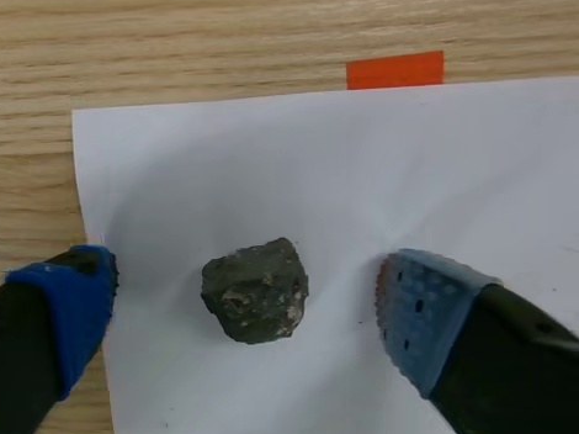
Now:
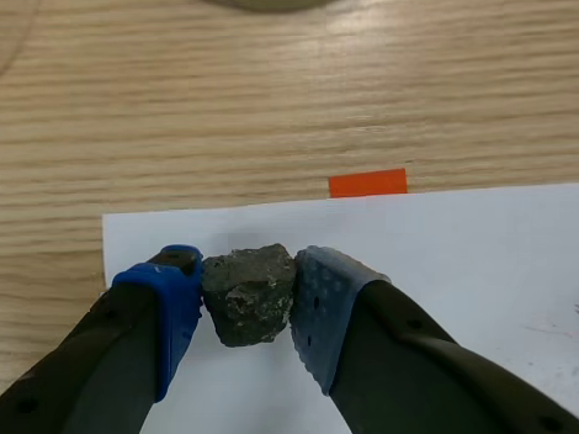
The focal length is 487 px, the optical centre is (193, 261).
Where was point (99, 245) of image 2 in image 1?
[69, 147]
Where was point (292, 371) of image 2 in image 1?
hidden
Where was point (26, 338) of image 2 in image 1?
out of view
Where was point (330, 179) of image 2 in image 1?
[348, 65]
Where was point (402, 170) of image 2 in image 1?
[439, 53]
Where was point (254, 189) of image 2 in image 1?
[254, 77]
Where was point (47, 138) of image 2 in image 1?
[0, 11]
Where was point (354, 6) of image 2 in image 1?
out of view
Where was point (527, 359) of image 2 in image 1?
[562, 284]
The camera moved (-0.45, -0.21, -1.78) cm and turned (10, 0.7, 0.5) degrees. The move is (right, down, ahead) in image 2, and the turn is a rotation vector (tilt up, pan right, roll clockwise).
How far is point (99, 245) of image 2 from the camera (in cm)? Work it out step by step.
Same point in image 1: (69, 147)
Lens distortion: small
With the camera's turn undone = (69, 147) rotated by (-10, -0.7, -0.5) degrees = (65, 235)
Disparity in x = 65 - 99 = -34 px
Pixels from centre = 65 - 193 = -128 px
Depth = (focal length * move right - pixels from centre * move ahead) / disparity = (487 * (-0.45) - (-128) * (-1.78)) / (-34) = (-219.15 - 227.84) / (-34) = -446.99 / (-34) = 13.1 cm
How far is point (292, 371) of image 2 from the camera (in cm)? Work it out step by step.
Same point in image 1: hidden, so can't triangulate
Depth by eye ~ 13.4 cm
